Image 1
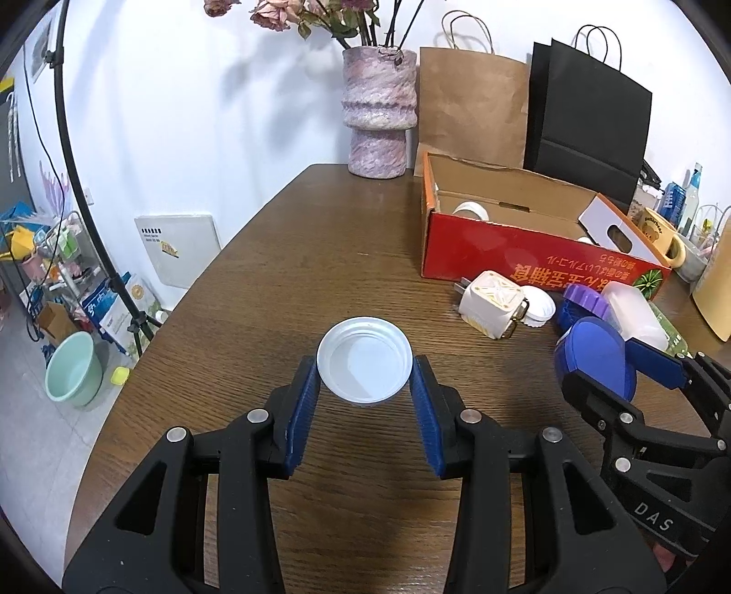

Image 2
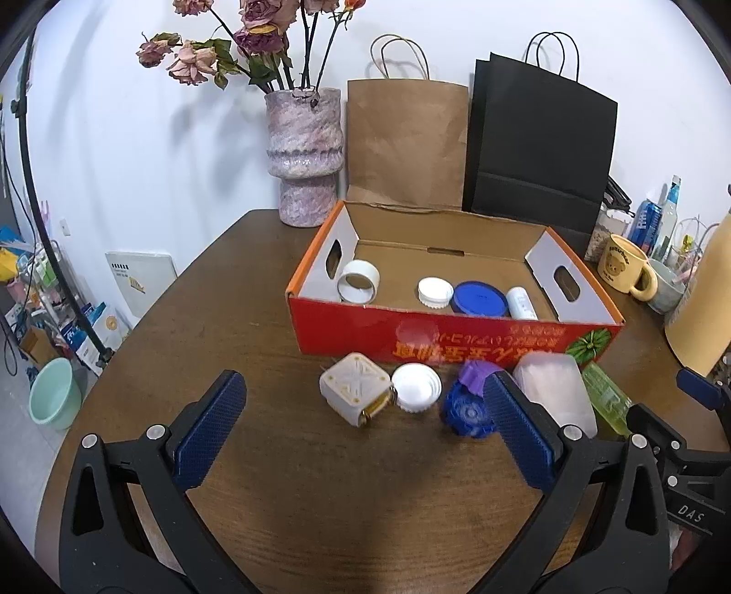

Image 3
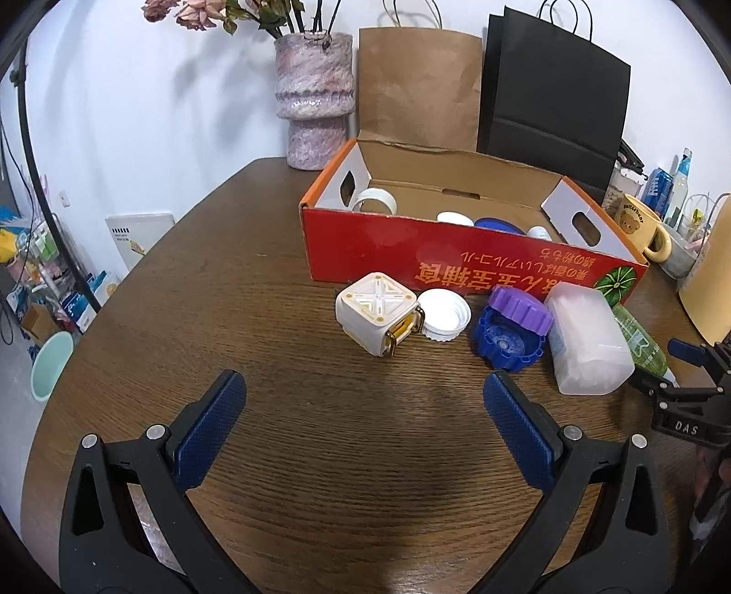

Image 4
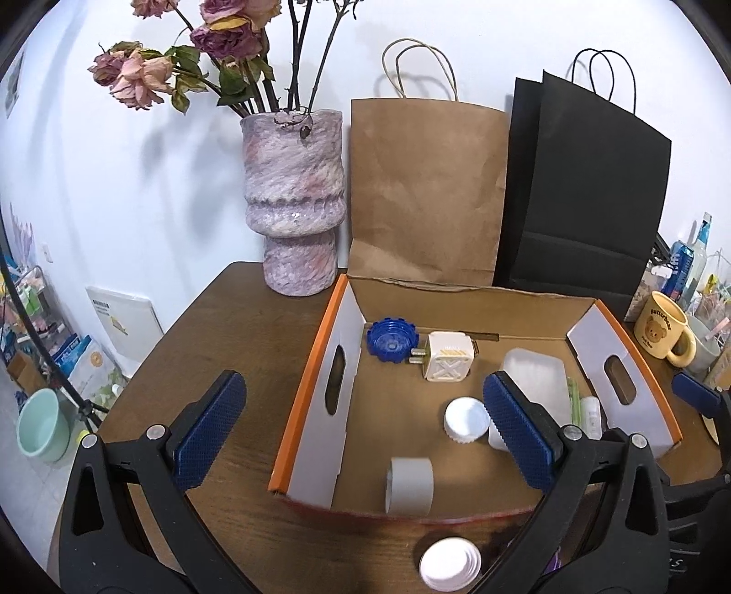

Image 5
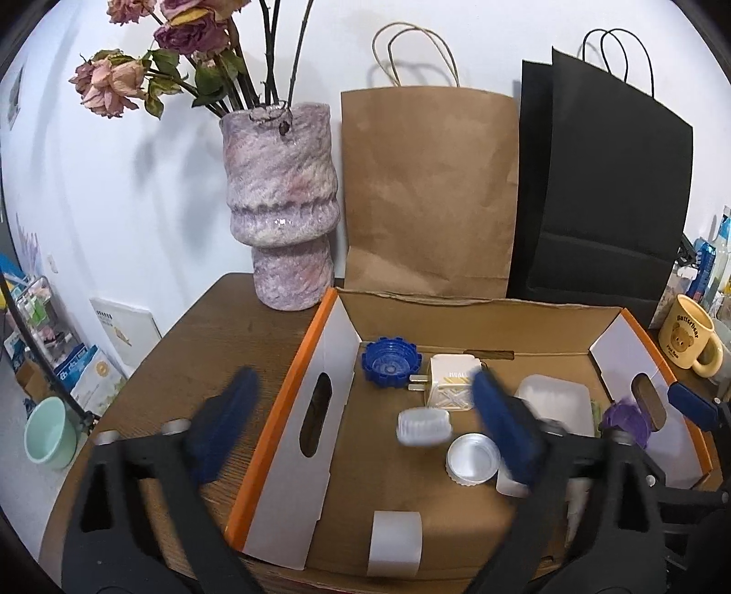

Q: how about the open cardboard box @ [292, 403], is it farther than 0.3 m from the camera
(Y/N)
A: N.
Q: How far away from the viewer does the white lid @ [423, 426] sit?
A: 0.185 m.
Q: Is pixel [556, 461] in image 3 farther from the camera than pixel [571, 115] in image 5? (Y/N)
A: N.
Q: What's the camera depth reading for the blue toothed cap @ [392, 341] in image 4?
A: 0.278 m.
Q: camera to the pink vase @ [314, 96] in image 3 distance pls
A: 0.337 m.
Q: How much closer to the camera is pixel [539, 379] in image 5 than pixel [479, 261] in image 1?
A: 0.069 m.
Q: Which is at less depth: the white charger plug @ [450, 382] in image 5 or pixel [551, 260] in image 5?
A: The white charger plug @ [450, 382] in image 5.
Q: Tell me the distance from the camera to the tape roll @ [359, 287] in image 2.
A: 0.306 m.
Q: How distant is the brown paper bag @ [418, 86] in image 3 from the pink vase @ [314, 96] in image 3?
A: 0.162 m.
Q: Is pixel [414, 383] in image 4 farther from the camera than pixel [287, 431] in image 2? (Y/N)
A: Y.
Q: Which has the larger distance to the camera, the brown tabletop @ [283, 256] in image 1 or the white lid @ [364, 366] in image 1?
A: The brown tabletop.
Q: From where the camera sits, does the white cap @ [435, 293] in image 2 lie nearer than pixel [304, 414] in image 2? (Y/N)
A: N.
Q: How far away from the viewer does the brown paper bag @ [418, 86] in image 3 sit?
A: 0.351 m.
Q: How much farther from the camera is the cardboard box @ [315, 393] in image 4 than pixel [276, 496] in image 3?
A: 0.063 m.
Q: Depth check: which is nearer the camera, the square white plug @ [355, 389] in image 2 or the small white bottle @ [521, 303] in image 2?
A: The square white plug.
